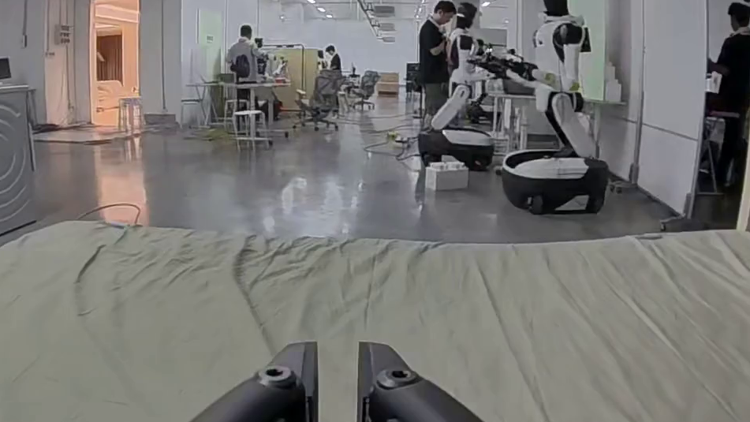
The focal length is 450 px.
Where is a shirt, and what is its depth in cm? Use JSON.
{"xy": [430, 63], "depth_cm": 456.0}
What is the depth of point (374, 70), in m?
7.277
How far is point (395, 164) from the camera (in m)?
4.394
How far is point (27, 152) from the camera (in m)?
2.239
